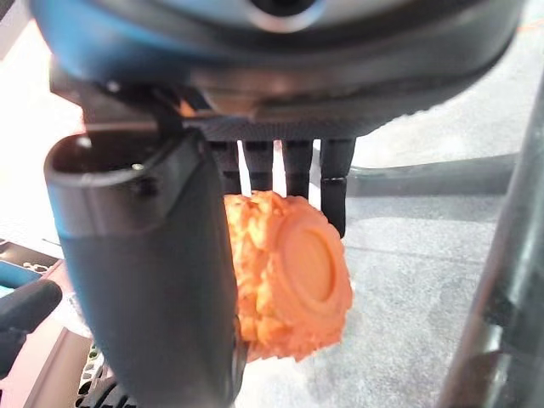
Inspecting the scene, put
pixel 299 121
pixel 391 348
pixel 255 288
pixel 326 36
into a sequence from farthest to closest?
1. pixel 391 348
2. pixel 255 288
3. pixel 299 121
4. pixel 326 36

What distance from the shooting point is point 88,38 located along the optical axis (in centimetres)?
4.0

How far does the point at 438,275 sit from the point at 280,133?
18.85 inches

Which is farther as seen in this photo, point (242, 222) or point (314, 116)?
point (242, 222)

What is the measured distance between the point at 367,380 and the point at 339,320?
0.47 m

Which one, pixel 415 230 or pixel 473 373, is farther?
pixel 415 230

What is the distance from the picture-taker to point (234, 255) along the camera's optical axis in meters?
0.10

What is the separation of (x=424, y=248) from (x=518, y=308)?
413mm

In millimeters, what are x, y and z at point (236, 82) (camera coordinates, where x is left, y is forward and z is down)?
(6, 45, -24)

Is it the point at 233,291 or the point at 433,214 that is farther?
the point at 433,214

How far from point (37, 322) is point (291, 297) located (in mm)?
135

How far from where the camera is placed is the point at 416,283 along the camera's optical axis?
1.528ft

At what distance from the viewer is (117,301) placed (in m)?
0.05

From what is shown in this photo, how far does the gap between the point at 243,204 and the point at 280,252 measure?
0.03 metres

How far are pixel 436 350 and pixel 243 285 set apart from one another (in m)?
0.46

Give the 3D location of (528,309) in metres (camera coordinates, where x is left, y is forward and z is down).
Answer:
(-0.103, 0.101, 0.038)

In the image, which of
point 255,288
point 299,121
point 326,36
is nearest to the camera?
point 326,36

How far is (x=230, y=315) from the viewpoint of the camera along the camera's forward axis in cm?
6.6

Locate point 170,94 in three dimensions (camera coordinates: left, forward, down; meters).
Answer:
(0.019, 0.048, -0.022)

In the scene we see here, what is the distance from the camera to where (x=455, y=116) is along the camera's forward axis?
55.1 centimetres

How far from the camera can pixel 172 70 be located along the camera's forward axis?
0.04 m

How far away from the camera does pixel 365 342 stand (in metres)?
0.50

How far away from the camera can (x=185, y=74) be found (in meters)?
0.04
